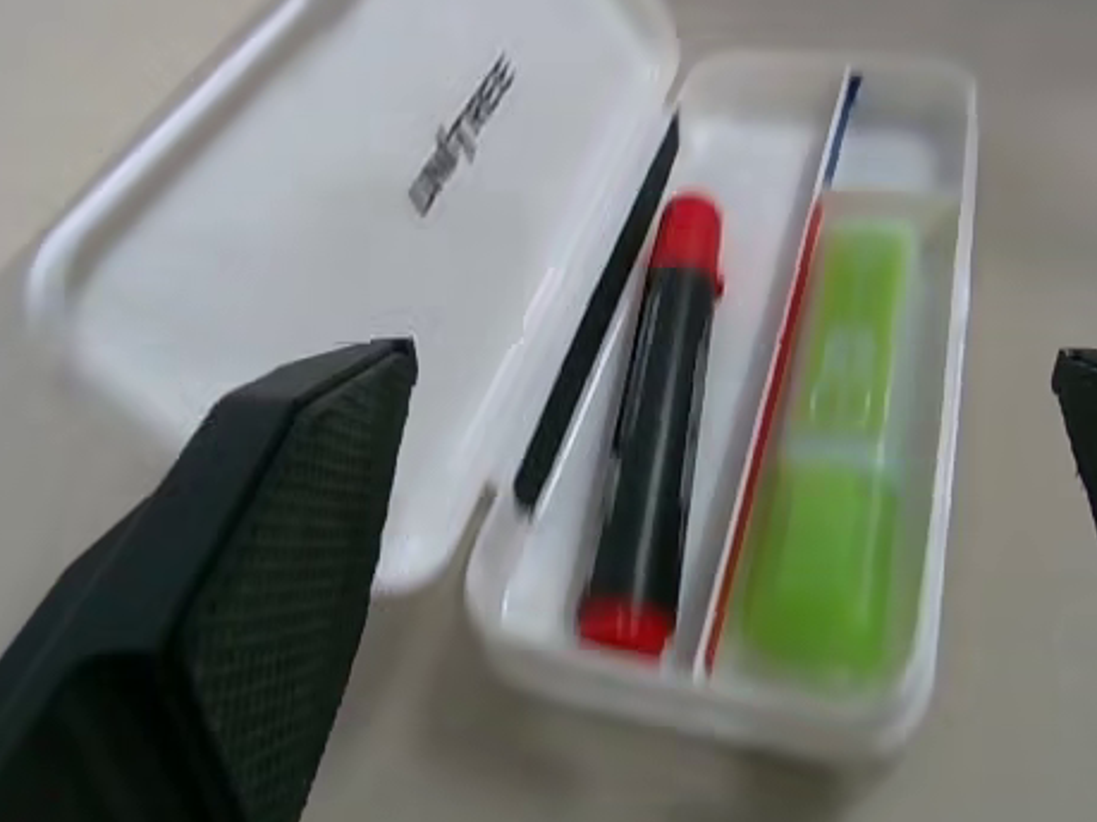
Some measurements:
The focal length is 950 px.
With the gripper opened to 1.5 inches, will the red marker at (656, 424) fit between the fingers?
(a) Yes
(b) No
a
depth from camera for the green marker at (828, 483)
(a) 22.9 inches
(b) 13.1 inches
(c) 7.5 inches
c
